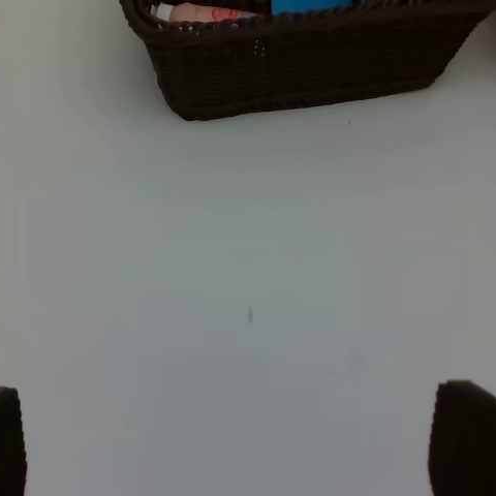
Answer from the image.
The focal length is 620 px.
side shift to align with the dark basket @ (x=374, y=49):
right: 9 cm
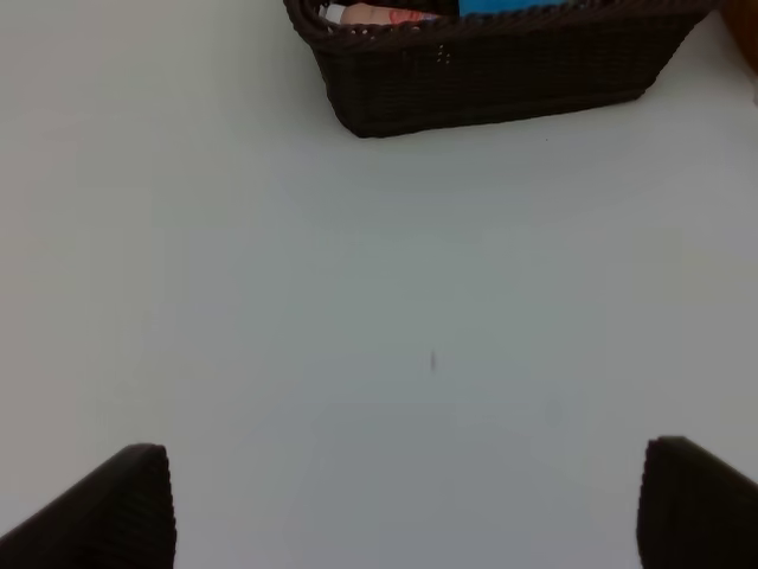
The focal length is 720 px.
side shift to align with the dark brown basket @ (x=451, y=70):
right: 3 cm
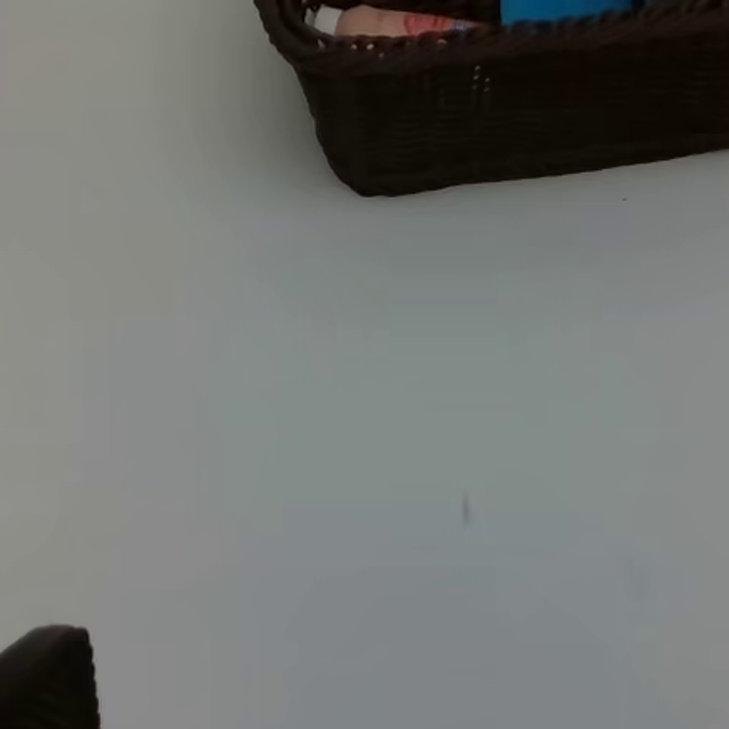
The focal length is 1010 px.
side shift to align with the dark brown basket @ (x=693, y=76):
right: 10 cm
